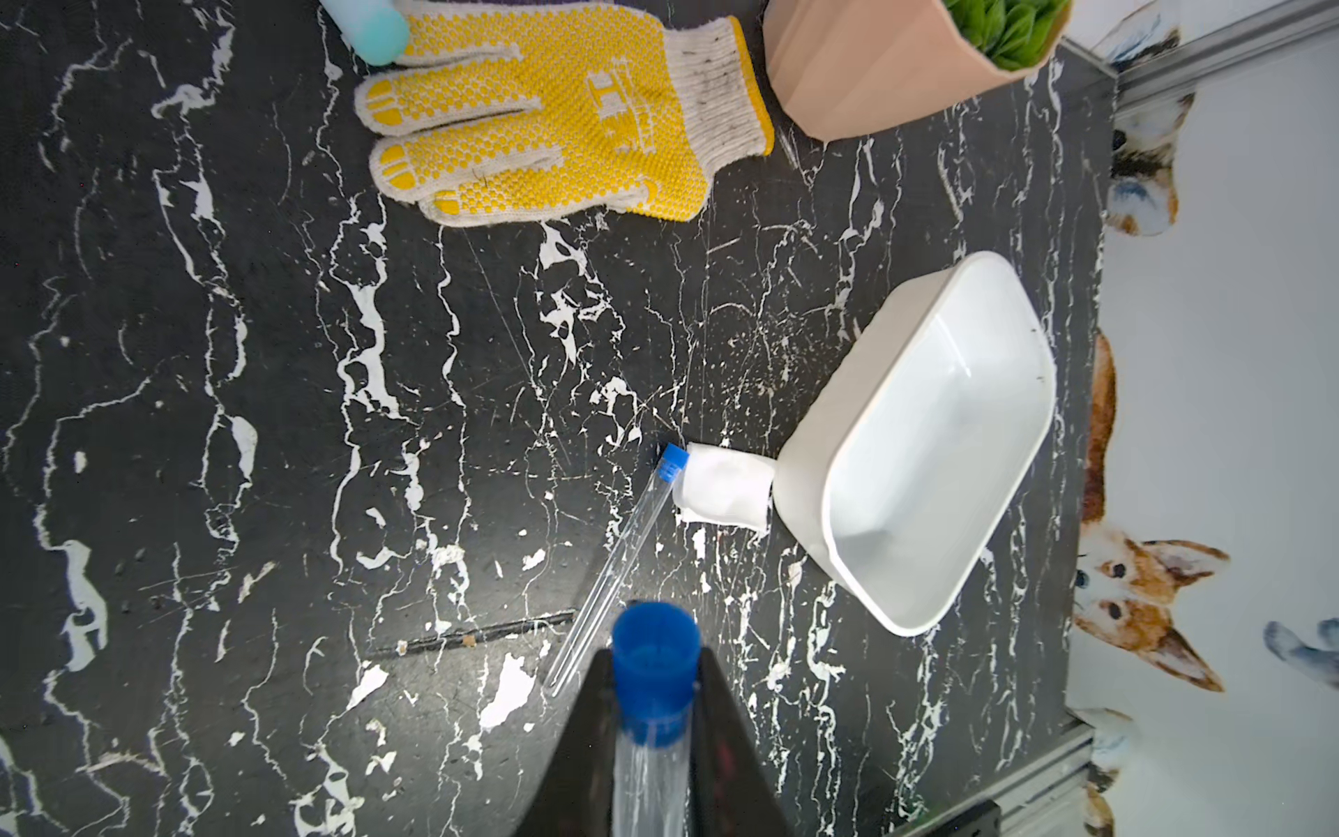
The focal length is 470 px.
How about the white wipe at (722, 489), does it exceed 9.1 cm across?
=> Nope
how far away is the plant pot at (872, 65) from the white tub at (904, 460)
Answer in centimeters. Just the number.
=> 27.6
